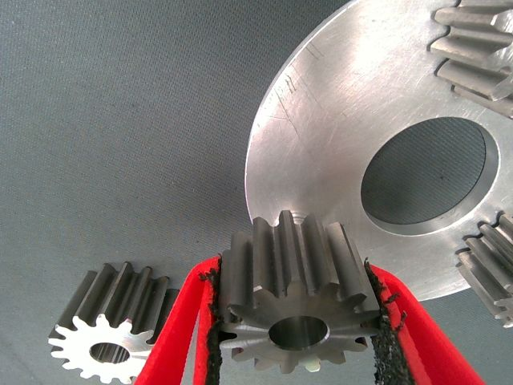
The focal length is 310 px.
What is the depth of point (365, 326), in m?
0.080
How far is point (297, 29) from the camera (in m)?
0.096
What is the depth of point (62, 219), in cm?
13.2
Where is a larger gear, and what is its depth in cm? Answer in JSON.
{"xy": [298, 304], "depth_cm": 7.5}
